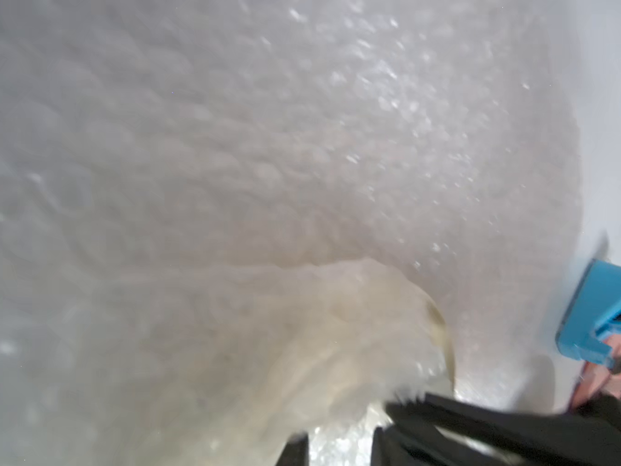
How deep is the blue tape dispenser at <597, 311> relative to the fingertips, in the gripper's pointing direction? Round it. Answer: Around 20 centimeters to go.
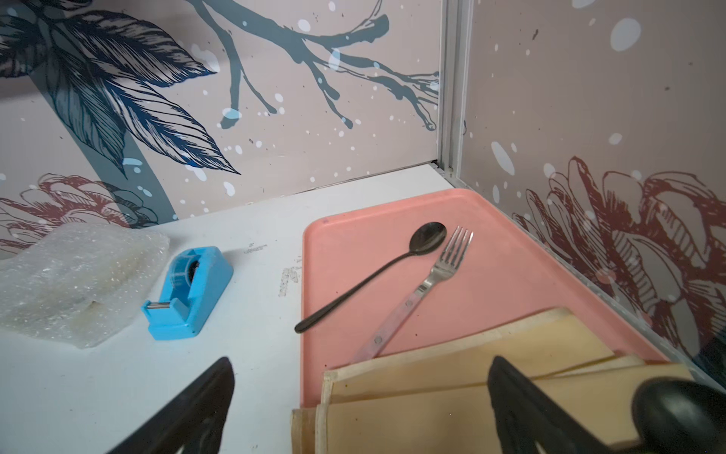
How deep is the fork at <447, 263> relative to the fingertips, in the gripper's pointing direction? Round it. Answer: Around 18 centimeters to go.
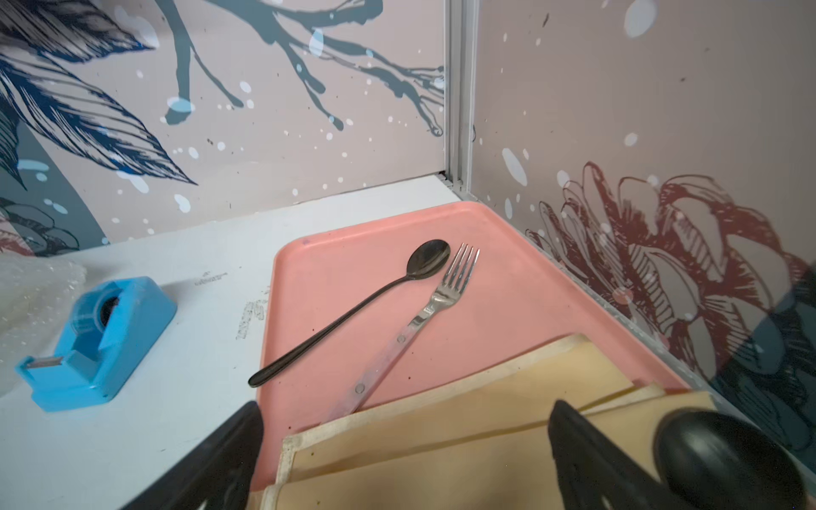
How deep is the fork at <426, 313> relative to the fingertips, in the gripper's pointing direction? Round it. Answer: Around 14 centimeters to go.
